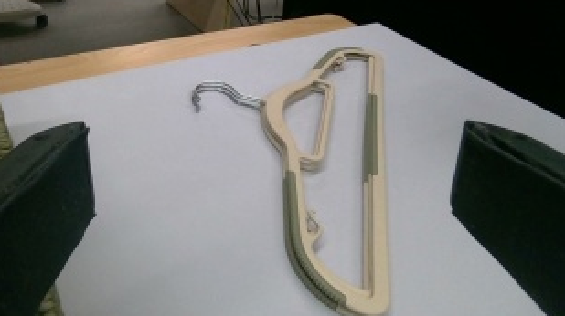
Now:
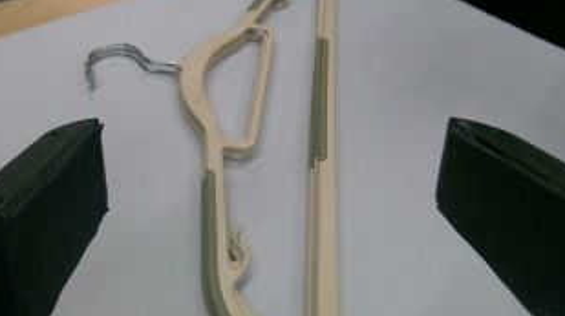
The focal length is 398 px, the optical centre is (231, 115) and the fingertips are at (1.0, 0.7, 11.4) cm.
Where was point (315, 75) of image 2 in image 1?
[367, 119]
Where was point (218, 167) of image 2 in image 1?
[297, 170]
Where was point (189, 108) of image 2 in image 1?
[272, 130]
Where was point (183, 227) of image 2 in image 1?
[271, 207]
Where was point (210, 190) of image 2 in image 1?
[292, 184]
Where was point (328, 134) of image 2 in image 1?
[378, 158]
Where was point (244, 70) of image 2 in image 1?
[310, 110]
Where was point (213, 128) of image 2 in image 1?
[291, 145]
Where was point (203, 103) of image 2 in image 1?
[284, 127]
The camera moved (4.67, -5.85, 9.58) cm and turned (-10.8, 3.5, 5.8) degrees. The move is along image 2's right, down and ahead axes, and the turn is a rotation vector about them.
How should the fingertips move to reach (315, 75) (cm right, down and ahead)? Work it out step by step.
In image 1: (367, 119)
Lens distortion: small
Corrected for the turn = (367, 119) rotated by (10.8, -3.5, -5.8) degrees = (339, 31)
Disparity in y = 31 - 75 = -44 px
Pixels from centre = 31 - 115 = -84 px
Depth = (focal length * move down - pixels from centre * move ahead) / disparity = (398 * (-5.85) - (-84) * 9.58) / (-44) = (-2328.3 - (-804.72)) / (-44) = -1523.58 / (-44) = 34.6 cm
Right of the camera = (x - centre x) * depth / focal length = (315 - 231) * 34.6 / 398 = 7.3 cm
Down from the camera = (y - centre y) * depth / focal length = (75 - 115) * 34.6 / 398 = -3.5 cm
Offset = (right, down, depth) - fingertips = (7.3, -3.5, 34.6) - (1.0, 0.7, 11.4) = (6.3, -4.2, 23.2) cm
Is that point where the fingertips would close? no
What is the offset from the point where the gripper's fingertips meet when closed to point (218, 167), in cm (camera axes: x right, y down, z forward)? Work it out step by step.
In image 1: (297, 170)
Lens distortion: small
Corrected for the turn = (297, 170) rotated by (10.8, -3.5, -5.8) degrees = (273, 89)
Disparity in y = 89 - 167 = -78 px
Pixels from centre = 89 - 115 = -26 px
Depth = (focal length * move down - pixels from centre * move ahead) / disparity = (398 * (-5.85) - (-26) * 9.58) / (-78) = (-2328.3 - (-249.08)) / (-78) = -2079.22 / (-78) = 26.7 cm
Right of the camera = (x - centre x) * depth / focal length = (218 - 231) * 26.7 / 398 = -0.9 cm
Down from the camera = (y - centre y) * depth / focal length = (167 - 115) * 26.7 / 398 = 3.5 cm
Offset = (right, down, depth) - fingertips = (-0.9, 3.5, 26.7) - (1.0, 0.7, 11.4) = (-1.9, 2.8, 15.3) cm
Is that point where the fingertips would close? no
